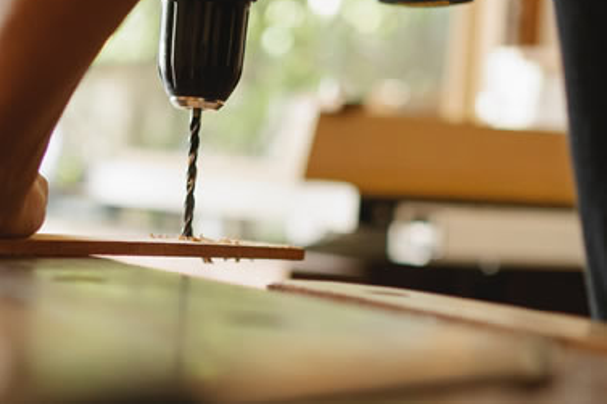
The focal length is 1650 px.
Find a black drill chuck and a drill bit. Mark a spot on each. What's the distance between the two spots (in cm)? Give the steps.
Black drill chuck: pixel (206, 15), depth ≈ 75.3 cm
Drill bit: pixel (192, 173), depth ≈ 78.8 cm
Gap in the image plane ≈ 7.5 cm
Depth gap = 78.8 − 75.3 = 3.5 cm
Straight-line distance = √(gap in the image plane² + depth gap²) = √(7.5² + 3.5²) = 8.3 cm
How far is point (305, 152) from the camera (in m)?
1.407
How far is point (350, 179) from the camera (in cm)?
140.5
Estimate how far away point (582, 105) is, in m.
0.746
